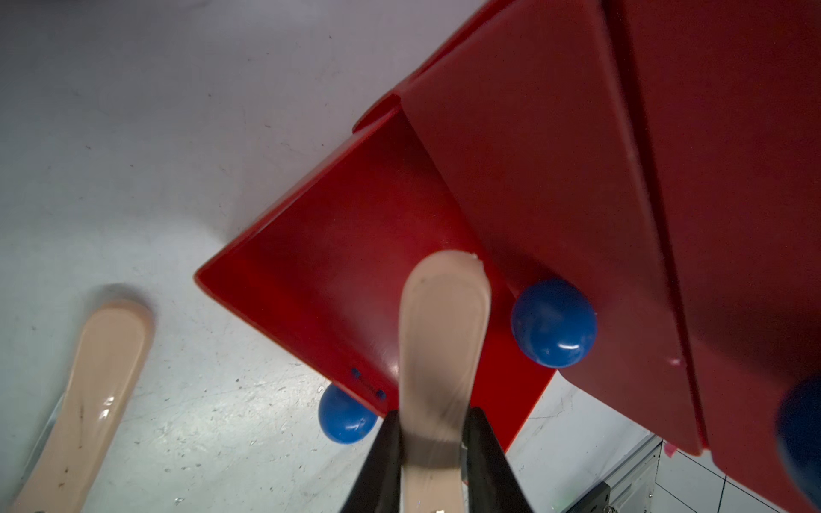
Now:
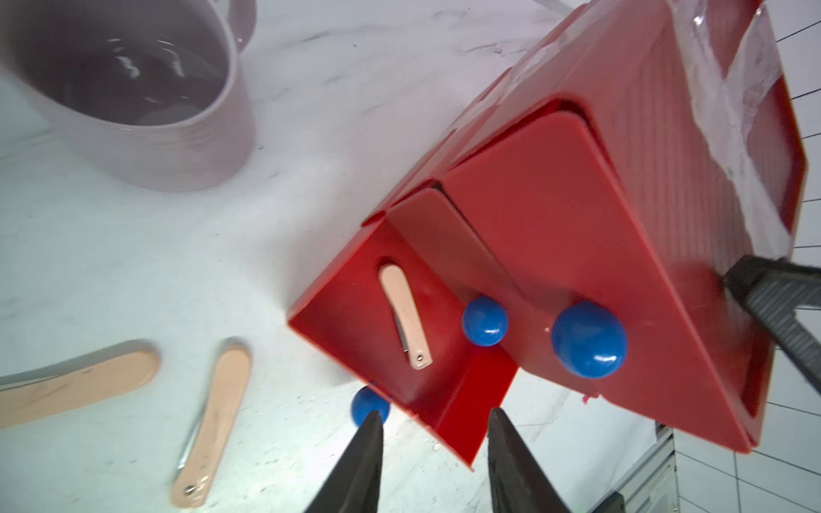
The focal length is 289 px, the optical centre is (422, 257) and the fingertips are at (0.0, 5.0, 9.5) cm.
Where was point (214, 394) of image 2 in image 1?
[78, 377]
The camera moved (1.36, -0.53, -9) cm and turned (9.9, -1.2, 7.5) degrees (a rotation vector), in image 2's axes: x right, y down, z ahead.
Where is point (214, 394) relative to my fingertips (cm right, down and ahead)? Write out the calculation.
Match in image 1: (78, 377)
Lens distortion: small
With the camera's turn undone = (78, 377) rotated by (-9.9, 1.2, -7.5) degrees = (80, 486)
Parallax in x = 80 − 214 = -134 px
Pixels from centre = 80 − 422 = -342 px
Depth = (focal length × move right − pixels from centre × move ahead) / parallax = (289 × 1.36 − (-342) × (-9)) / (-134) = (393.04 − 3078) / (-134) = -2684.96 / (-134) = 20.0 cm
Right of the camera ≈ -14.5 cm
Down from the camera ≈ 9.0 cm
Offset = (right, down, depth) − fingertips = (-14.5, 9.0, 20.0) − (0.0, 5.0, 9.5) = (-14.5, 4.0, 10.5) cm
Between the fingers? no
